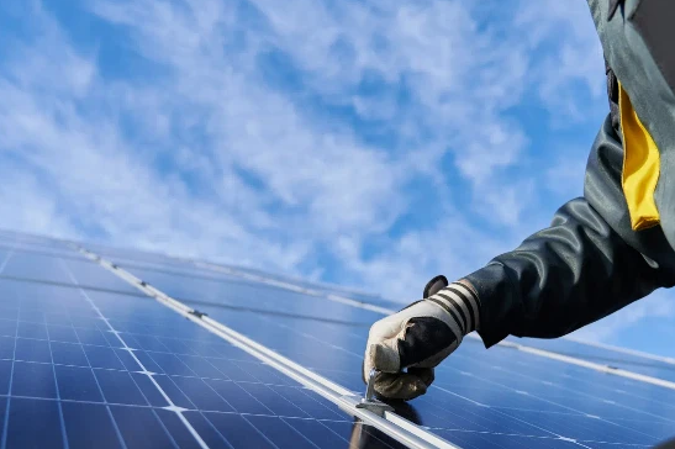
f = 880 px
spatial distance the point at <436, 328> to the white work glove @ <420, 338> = 2.3 centimetres.
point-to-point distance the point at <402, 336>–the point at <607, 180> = 31.4 centimetres.
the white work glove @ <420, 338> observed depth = 104.4 centimetres.
